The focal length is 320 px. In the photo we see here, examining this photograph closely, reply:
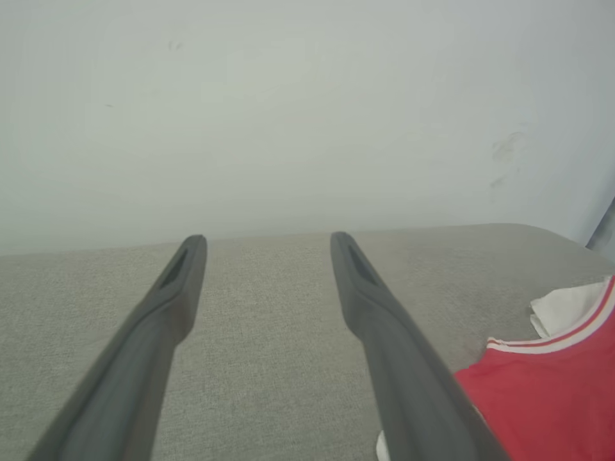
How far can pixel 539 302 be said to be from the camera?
37.3 centimetres

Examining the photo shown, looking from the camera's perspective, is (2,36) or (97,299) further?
(2,36)

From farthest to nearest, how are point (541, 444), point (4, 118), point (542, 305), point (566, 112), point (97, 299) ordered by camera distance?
1. point (566, 112)
2. point (4, 118)
3. point (542, 305)
4. point (97, 299)
5. point (541, 444)

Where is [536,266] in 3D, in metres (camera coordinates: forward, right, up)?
(0.479, 0.334, -0.053)

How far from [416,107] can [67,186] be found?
67.0 cm

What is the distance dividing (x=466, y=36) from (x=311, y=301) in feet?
1.957

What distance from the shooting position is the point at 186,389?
23.8 cm

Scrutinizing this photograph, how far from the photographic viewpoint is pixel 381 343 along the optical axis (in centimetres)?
7.1

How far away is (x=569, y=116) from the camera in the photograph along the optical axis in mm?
779

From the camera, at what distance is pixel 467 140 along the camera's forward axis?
0.718 metres

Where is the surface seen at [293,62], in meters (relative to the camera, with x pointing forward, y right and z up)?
(0.526, -0.025, 0.289)

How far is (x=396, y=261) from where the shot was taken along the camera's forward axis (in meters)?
0.443

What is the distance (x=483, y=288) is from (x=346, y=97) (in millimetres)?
395

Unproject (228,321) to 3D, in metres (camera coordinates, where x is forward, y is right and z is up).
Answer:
(0.304, -0.078, -0.089)

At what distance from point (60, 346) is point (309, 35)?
0.547 meters

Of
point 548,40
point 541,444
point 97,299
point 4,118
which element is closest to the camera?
point 541,444

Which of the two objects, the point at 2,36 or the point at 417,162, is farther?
the point at 417,162

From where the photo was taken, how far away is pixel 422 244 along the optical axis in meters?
0.499

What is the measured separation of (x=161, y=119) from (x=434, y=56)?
516mm

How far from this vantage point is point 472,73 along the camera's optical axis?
642 millimetres

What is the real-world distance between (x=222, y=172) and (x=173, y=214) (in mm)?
127

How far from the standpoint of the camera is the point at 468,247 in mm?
510
